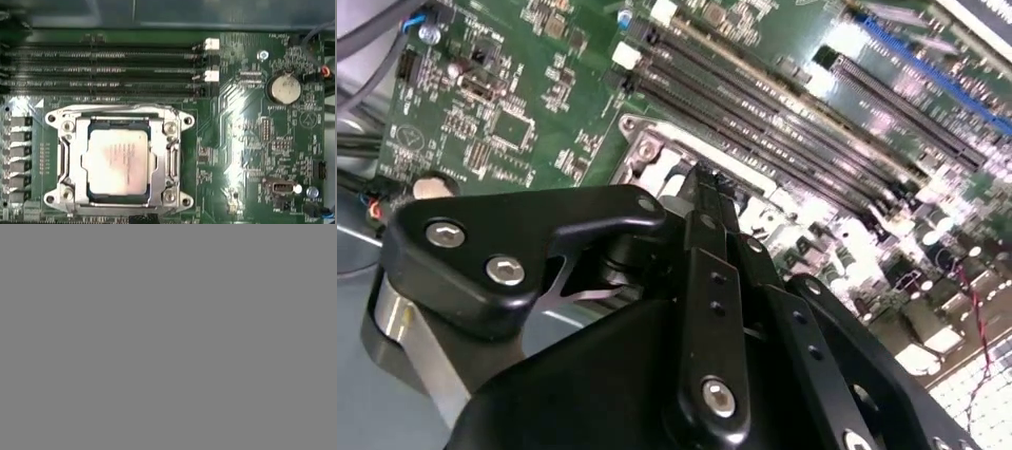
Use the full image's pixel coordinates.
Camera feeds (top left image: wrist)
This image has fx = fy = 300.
The true width of the coin battery seen at column 283, row 88 is 22 millimetres.
The z-distance from the camera to the green motherboard seen at column 255, row 154 is 205 millimetres.
From the cpu seen at column 117, row 165 to the coin battery seen at column 283, row 88 it is 124 millimetres.
From the look of it, the coin battery seen at column 283, row 88 is 200 millimetres from the camera.
